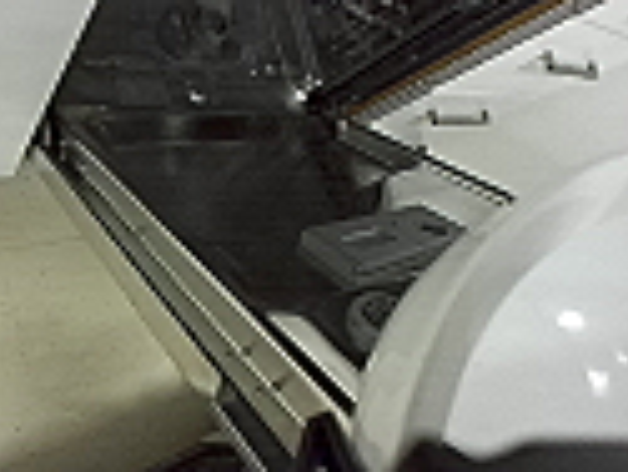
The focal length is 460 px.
Between the spot at (530, 37) and the spot at (238, 419), the nearer to the camera turns out to be the spot at (238, 419).
The spot at (293, 102) sits 998 mm from the camera.
The spot at (183, 27) sits 866 mm from the camera.
